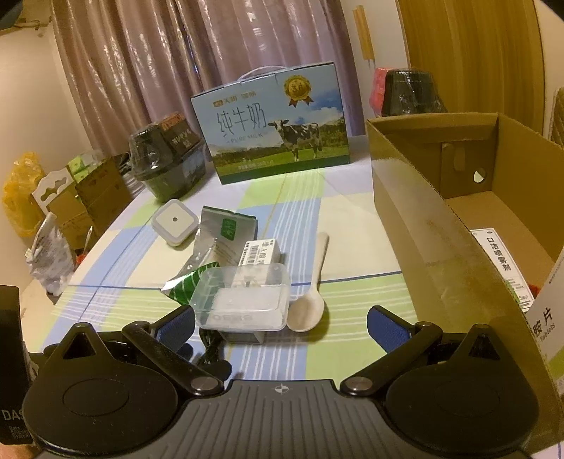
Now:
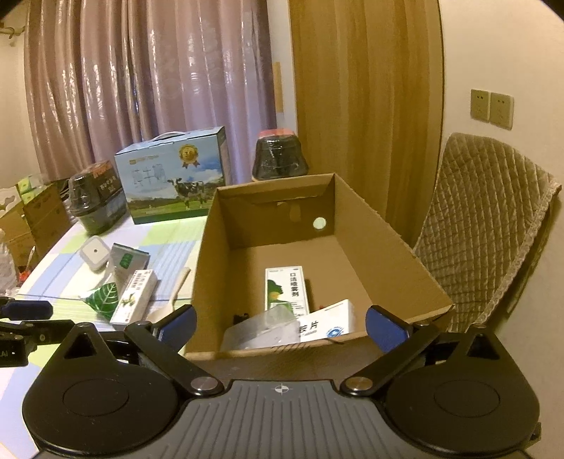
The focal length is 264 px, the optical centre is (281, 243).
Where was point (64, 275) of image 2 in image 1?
[130, 255]
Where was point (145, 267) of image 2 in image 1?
[256, 237]
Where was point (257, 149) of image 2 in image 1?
[386, 84]
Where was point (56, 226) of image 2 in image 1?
[116, 202]
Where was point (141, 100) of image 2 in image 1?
[200, 62]
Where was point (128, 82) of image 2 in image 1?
[182, 44]
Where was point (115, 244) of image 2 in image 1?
[205, 208]
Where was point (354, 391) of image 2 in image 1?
on the gripper
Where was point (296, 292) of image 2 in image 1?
[506, 264]
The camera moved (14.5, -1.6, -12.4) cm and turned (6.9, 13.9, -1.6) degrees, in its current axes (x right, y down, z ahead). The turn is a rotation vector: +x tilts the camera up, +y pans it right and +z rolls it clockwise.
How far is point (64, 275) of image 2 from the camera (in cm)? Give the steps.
Match in image 1: (130, 255)
Lens distortion: too large to triangulate
Estimated depth ≈ 46.2 cm
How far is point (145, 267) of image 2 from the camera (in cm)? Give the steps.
Match in image 1: (256, 237)
Lens distortion: too large to triangulate
Estimated depth ≈ 47.6 cm
